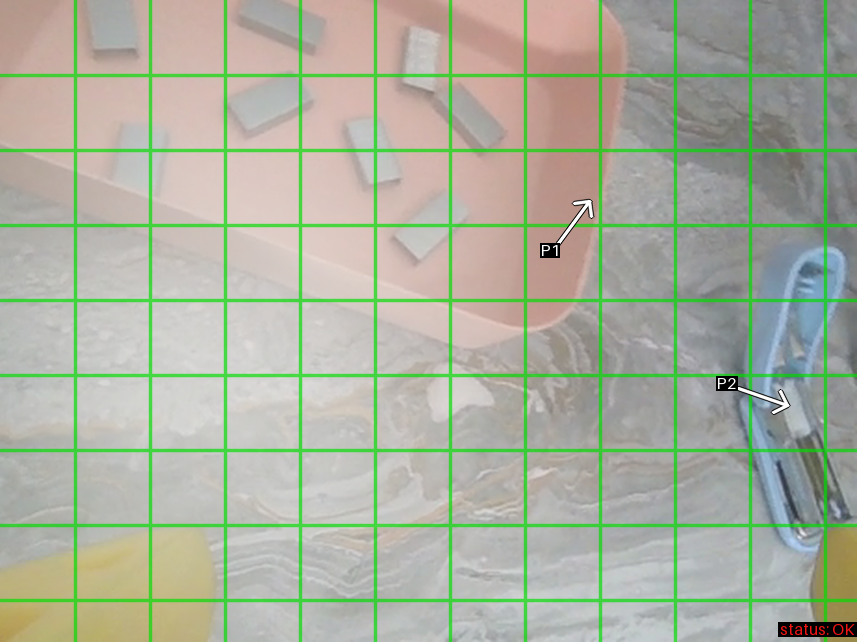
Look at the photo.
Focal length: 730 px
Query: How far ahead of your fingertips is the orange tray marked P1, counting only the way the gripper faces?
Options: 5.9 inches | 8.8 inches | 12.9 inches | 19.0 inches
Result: 5.9 inches
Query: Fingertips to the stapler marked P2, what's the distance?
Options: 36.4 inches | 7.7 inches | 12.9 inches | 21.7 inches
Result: 7.7 inches
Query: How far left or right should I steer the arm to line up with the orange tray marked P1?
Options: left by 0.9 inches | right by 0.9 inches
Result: right by 0.9 inches
